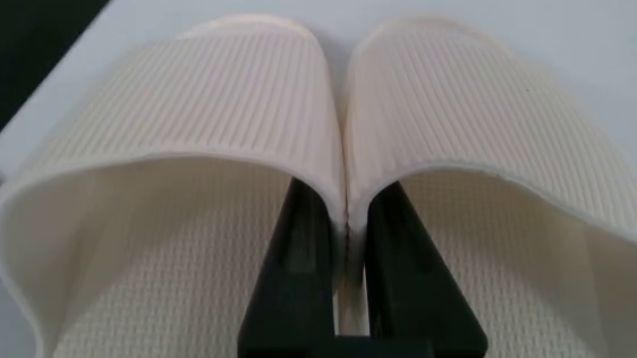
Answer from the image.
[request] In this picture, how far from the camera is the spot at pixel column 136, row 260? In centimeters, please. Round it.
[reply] Approx. 21 cm
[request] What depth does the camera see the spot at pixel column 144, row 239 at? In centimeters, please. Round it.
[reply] Approx. 22 cm
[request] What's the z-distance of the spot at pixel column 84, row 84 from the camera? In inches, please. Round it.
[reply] Approx. 10 in
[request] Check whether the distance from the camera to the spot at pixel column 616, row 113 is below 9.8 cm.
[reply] No
